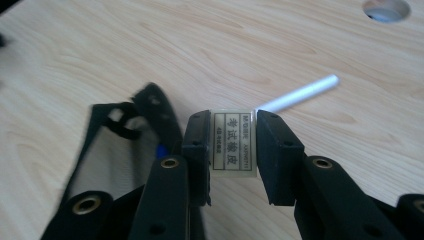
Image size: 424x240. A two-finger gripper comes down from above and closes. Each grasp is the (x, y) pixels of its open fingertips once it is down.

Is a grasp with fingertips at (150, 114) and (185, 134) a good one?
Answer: No

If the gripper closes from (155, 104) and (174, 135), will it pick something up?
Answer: No

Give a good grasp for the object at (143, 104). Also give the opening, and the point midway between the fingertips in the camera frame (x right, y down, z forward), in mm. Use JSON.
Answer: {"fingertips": [[146, 140], [189, 108]], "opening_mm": 49, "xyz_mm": [-40, 4, 200]}

